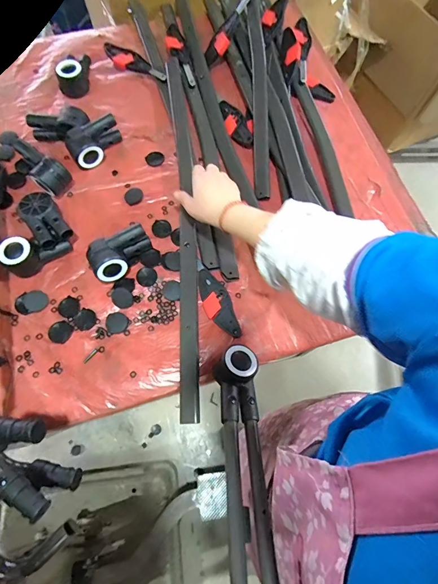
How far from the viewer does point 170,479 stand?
1147mm

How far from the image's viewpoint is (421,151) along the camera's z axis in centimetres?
166.2

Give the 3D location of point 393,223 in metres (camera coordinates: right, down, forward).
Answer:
(0.325, -0.128, 0.636)

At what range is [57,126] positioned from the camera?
628 millimetres

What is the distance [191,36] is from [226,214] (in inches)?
21.02

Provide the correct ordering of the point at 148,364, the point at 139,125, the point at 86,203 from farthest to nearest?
1. the point at 139,125
2. the point at 86,203
3. the point at 148,364

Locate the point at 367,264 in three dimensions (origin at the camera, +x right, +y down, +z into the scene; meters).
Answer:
(0.136, -0.025, 0.314)

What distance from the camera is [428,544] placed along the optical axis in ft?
0.555

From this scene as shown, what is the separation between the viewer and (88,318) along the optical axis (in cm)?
55.5

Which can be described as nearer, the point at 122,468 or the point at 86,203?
the point at 86,203

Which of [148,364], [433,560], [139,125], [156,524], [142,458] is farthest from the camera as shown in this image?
[142,458]

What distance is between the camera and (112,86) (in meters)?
0.732

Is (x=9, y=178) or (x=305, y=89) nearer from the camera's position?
(x=9, y=178)

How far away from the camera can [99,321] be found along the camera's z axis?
1.828ft

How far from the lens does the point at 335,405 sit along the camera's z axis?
0.472 m

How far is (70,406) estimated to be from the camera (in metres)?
0.505

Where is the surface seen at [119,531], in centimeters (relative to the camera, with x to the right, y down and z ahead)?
(-29.3, 70.6, 100.9)

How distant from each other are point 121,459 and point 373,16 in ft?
6.486

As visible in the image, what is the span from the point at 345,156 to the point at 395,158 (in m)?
1.261

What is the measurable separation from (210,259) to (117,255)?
0.152 m

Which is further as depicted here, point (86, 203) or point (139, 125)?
point (139, 125)

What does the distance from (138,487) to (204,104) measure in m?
1.116

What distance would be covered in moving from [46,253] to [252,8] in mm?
656
